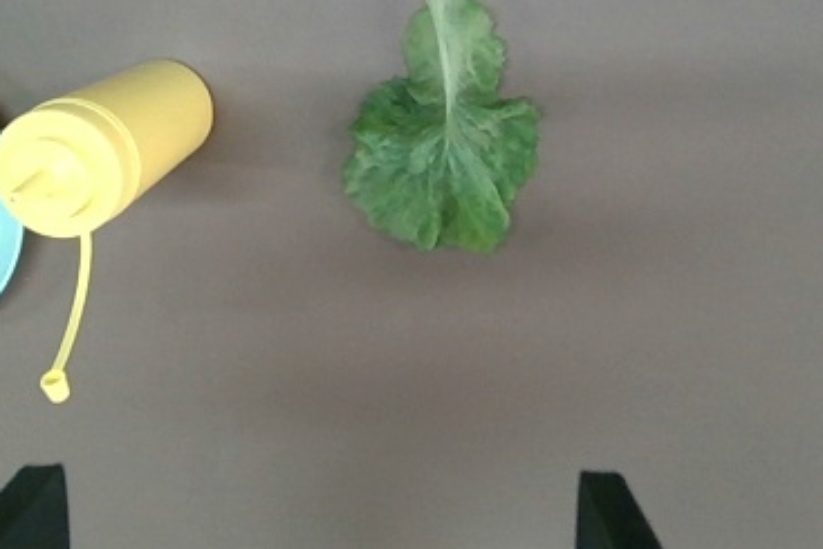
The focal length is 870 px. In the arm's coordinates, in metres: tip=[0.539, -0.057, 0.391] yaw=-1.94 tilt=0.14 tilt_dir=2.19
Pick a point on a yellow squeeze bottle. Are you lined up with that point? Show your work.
Yellow squeeze bottle: at (86, 151)
Going straight down, the gripper lands at: (413, 128)
Error right in the image ~ -0.143 m
Error up in the image ~ 0.018 m (measured in the arm's xy plane; from this camera angle, the point appears below the landing spot)
Image right, in the arm's axes = (cos(yaw), sin(yaw)) = (cos(-1.94), sin(-1.94)) = (-0.361, -0.933)
Image up, in the arm's axes = (-sin(yaw), cos(yaw)) = (0.933, -0.361)
Move = error right * image right + error up * image up = -0.143 * (-0.361, -0.933) + 0.018 * (0.933, -0.361) = (0.068, 0.127) m
Target = tip + move = (0.539, -0.057) + (0.068, 0.127) = (0.607, 0.070) m
Distance to move = sqrt(0.068**2 + 0.127**2) = 0.144 m
Lined up (within 0.02 m)? 0.144 >= 0.02, so no
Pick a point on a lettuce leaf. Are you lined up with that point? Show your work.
Lettuce leaf: at (440, 162)
Going straight down, the gripper lands at: (413, 128)
Error right in the image ~ 0.016 m
Error up in the image ~ -0.022 m
Image right, in the arm's axes = (cos(yaw), sin(yaw)) = (cos(-1.94), sin(-1.94)) = (-0.361, -0.933)
Image up, in the arm's axes = (-sin(yaw), cos(yaw)) = (0.933, -0.361)
Move = error right * image right + error up * image up = 0.016 * (-0.361, -0.933) + (-0.022) * (0.933, -0.361) = (-0.026, -0.007) m
Target = tip + move = (0.539, -0.057) + (-0.026, -0.007) = (0.513, -0.064) m
Distance to move = sqrt((-0.026)**2 + (-0.007)**2) = 0.027 m
Lined up (within 0.02 m)? 0.027 >= 0.02, so no
